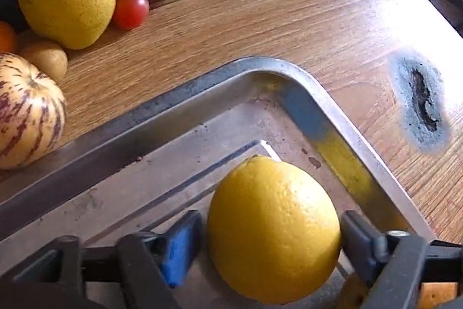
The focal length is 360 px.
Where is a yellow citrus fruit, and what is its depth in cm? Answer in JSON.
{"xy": [273, 231], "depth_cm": 11.8}
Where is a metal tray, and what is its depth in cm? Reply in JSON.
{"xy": [76, 145], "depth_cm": 15.1}
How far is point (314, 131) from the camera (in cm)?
20.4
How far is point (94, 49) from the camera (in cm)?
19.1
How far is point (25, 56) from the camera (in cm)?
15.2
